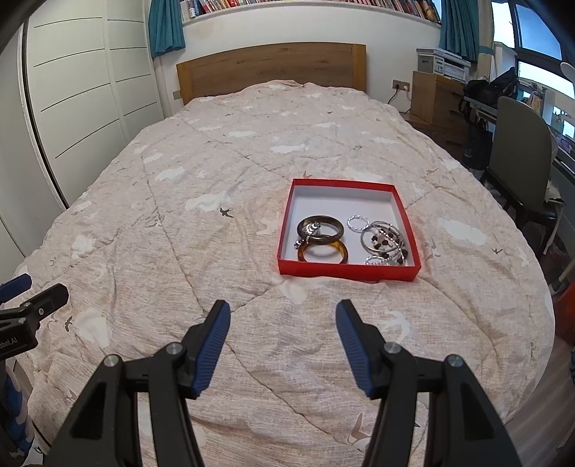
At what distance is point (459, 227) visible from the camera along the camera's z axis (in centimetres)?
35.5

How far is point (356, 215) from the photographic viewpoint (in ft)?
1.327

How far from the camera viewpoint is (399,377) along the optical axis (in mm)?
56

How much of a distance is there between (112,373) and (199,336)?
3.9 centimetres

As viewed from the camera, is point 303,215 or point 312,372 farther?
point 303,215

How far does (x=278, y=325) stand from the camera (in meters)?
0.252

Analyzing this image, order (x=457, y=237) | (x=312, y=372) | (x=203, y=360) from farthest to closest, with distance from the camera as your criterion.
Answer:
(x=457, y=237)
(x=312, y=372)
(x=203, y=360)

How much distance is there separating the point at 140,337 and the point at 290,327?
21.6 centimetres

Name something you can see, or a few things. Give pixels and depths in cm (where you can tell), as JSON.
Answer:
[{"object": "amber bangle", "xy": [324, 260]}, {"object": "shallow red box", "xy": [348, 271], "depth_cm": 29.1}, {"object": "dark brown bangle", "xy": [340, 230]}, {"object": "grey chair", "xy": [516, 150]}, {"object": "wooden cabinet", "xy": [435, 95], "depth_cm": 119.2}]

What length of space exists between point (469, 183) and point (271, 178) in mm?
539

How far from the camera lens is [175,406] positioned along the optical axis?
44 millimetres

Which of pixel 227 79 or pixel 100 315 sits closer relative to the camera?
pixel 100 315

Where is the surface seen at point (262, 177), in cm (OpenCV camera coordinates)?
(-5.9, -13.3, 52.9)

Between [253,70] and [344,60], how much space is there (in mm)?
732

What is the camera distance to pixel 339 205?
43.1 cm

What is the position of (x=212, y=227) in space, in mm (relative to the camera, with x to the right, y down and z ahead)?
(-138, -12, 401)

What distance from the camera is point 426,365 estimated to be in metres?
0.063

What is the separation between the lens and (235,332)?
255 mm
